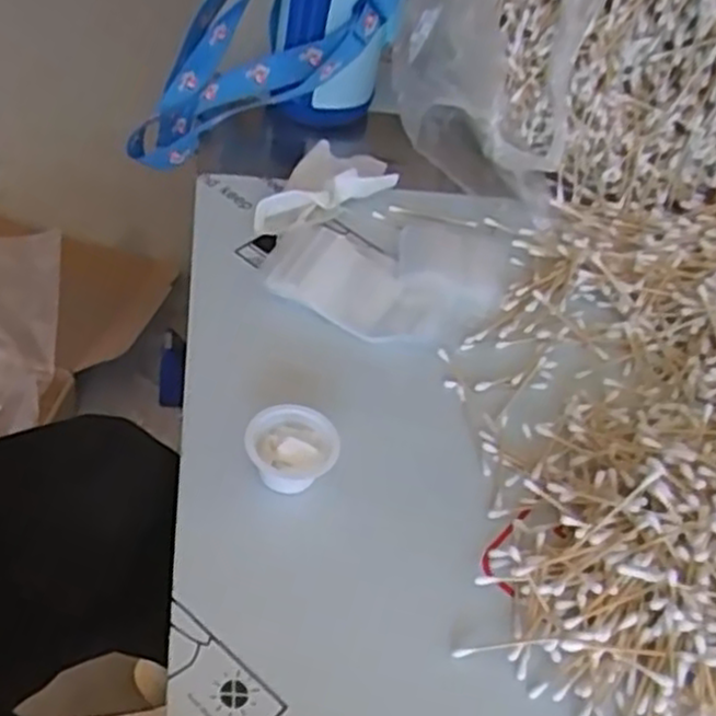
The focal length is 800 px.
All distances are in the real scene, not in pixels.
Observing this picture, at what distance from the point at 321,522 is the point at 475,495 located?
0.312 ft

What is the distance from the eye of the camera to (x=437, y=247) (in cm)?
63.3

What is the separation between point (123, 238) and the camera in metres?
1.315

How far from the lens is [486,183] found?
708 millimetres

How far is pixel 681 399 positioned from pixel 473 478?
6.74 inches

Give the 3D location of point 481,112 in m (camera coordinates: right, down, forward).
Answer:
(0.085, -0.171, 0.598)

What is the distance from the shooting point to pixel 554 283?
0.625m

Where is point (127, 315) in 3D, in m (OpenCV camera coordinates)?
(-0.397, -0.070, 1.355)

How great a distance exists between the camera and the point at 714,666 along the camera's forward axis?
0.405 m

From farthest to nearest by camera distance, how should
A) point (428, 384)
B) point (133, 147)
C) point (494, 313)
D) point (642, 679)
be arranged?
point (133, 147) > point (494, 313) > point (428, 384) > point (642, 679)

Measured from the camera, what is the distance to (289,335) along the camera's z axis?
551 millimetres

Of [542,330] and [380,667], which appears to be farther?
[542,330]

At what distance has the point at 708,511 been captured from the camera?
1.454 feet

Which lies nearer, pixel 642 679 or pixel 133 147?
pixel 642 679

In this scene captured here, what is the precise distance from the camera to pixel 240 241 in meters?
0.614

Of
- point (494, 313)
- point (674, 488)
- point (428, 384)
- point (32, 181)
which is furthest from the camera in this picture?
point (32, 181)

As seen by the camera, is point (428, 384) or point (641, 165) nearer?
point (428, 384)

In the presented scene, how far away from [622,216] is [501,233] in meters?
0.111

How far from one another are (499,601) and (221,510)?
0.172 meters

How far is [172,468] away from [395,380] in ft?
0.528

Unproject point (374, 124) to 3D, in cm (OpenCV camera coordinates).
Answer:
(1.3, -20.7, 74.9)

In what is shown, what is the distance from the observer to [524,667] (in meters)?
0.410

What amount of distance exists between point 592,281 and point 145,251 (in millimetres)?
877
